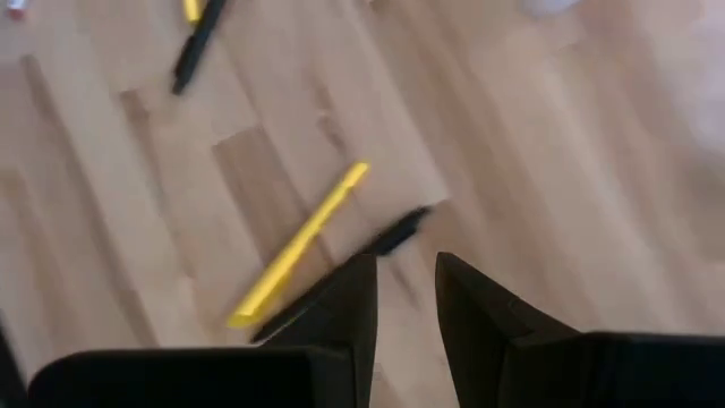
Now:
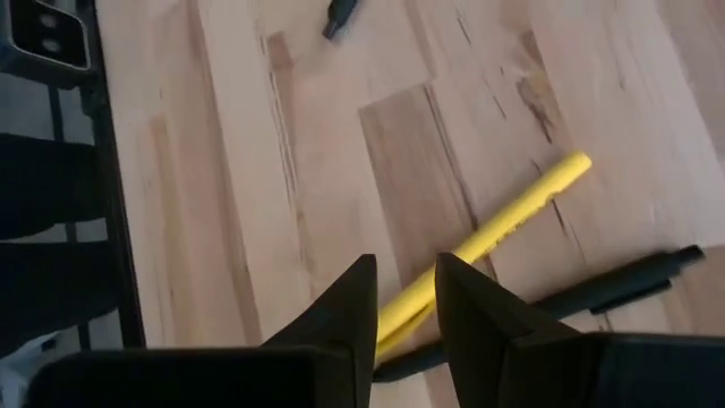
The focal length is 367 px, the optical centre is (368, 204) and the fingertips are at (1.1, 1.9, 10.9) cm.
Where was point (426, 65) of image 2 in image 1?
[256, 112]
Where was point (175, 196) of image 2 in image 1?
[43, 243]
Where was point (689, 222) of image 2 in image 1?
[422, 192]
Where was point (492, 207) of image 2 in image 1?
[315, 202]
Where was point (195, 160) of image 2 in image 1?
[62, 207]
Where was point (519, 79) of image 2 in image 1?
[322, 118]
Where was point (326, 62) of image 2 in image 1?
[178, 114]
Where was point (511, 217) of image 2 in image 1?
[328, 206]
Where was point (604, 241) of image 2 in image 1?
[382, 210]
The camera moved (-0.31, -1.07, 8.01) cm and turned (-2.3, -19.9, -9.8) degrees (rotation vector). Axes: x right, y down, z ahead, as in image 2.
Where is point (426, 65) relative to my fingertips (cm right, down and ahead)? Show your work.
In image 1: (256, 112)
Lens distortion: small
Without the rotation = (256, 112) rotated by (2.3, 19.9, 9.8) degrees = (404, 93)
Shift in y = 93 - 65 = 28 px
Pixels from centre = 93 - 204 = -111 px
Depth = (focal length × move down - pixels from centre × move ahead) / shift = (367 × (-1.07) - (-111) × 8.01) / 28 = (-392.69 - (-889.11)) / 28 = 496.42 / 28 = 17.7 cm
Right of the camera = (x - centre x) × depth / focal length = (426 - 368) × 17.7 / 367 = 2.8 cm
Down from the camera = (y - centre y) × depth / focal length = (65 - 204) × 17.7 / 367 = -6.7 cm
Offset = (right, down, depth) - fingertips = (2.8, -6.7, 17.7) - (1.1, 1.9, 10.9) = (1.7, -8.6, 6.8) cm
Between the fingers? no
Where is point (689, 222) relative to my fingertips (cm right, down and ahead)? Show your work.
In image 1: (422, 192)
Lens distortion: small
Without the rotation = (422, 192) rotated by (2.3, 19.9, 9.8) degrees = (568, 197)
Shift in x = 568 - 689 = -121 px
Pixels from centre = 568 - 368 = 200 px
Depth = (focal length × move right - pixels from centre × move ahead) / shift = (367 × (-0.31) - 200 × 8.01) / (-121) = (-113.77 - 1602) / (-121) = -1715.77 / (-121) = 14.2 cm
Right of the camera ≈ 12.6 cm
Down from the camera ≈ 0.7 cm
Offset = (right, down, depth) - fingertips = (12.6, 0.7, 14.2) - (1.1, 1.9, 10.9) = (11.5, -1.2, 3.3) cm
Between the fingers? no
